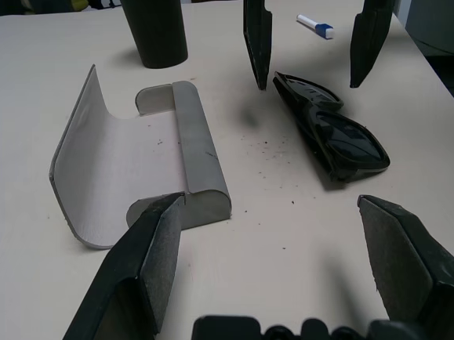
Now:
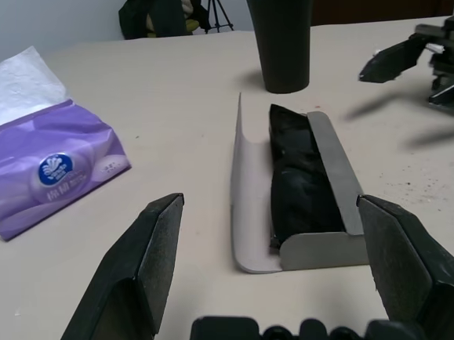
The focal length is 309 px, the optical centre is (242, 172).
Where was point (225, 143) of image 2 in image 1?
hidden
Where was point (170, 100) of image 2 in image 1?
[36, 82]
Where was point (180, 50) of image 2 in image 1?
[55, 28]
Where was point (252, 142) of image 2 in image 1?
[120, 118]
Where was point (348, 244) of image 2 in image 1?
[193, 203]
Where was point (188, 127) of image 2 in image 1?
[53, 108]
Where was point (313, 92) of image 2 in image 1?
[190, 66]
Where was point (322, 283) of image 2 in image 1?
hidden
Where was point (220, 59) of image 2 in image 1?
[100, 37]
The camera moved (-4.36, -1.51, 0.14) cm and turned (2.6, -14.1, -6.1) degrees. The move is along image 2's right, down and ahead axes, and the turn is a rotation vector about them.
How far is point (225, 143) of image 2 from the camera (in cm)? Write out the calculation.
Match in image 1: hidden, so can't triangulate
Depth: about 31.1 cm
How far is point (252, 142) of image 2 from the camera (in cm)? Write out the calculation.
Match in image 1: (120, 118)
Lens distortion: small
With the camera's turn undone = (120, 118) rotated by (-2.6, 14.1, 6.1) degrees = (207, 127)
Disparity in x = 207 - 252 = -45 px
Pixels from centre = 207 - 242 = -35 px
Depth = (focal length * move right - pixels from centre * move ahead) / disparity = (309 * (-4.36) - (-35) * 0.14) / (-45) = (-1347.24 - (-4.9)) / (-45) = -1342.34 / (-45) = 29.8 cm
